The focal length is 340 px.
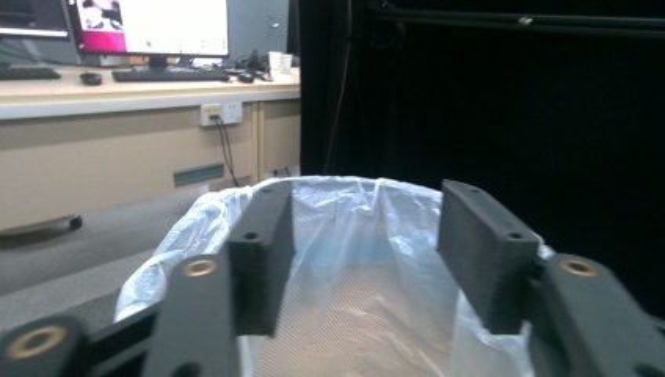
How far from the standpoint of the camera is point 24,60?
1.406 metres

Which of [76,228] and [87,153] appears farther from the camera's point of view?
[76,228]

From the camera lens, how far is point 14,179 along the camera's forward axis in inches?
40.90

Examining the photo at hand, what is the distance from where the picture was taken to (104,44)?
135.5cm

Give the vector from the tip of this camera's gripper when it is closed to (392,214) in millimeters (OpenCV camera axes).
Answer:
(42, 15, 182)

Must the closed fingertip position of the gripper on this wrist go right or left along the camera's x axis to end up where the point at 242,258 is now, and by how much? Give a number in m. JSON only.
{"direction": "left", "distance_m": 0.030}

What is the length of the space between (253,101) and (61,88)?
25.50 inches

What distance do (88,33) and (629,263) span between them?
6.288 feet

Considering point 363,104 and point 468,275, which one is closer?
point 468,275

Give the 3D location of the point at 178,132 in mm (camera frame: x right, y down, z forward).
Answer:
(-594, -215, 1301)

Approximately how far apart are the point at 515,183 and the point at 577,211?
177 millimetres

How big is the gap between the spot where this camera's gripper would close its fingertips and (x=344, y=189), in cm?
18.1

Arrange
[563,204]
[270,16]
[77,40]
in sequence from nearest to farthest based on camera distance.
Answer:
1. [563,204]
2. [77,40]
3. [270,16]

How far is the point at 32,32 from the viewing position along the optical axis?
4.010 ft

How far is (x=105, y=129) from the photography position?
3.756 feet

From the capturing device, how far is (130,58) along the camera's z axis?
152.1 cm

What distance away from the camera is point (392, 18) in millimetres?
1172

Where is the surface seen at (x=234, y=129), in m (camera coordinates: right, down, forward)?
(-0.419, -0.252, 1.448)

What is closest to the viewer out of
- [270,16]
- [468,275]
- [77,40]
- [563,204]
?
[468,275]

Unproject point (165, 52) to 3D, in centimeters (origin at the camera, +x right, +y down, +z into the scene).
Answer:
(-73.9, -60.0, 149.1)

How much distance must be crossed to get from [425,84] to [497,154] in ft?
1.197

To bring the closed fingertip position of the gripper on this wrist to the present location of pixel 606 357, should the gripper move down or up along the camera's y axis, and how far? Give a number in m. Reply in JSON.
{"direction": "down", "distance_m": 0.017}

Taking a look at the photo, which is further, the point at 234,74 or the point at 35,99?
the point at 234,74

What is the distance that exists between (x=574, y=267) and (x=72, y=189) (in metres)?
1.427

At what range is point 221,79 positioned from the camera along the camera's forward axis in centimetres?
147.1

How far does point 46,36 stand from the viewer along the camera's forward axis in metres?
1.248

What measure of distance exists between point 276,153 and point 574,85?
118.4 cm
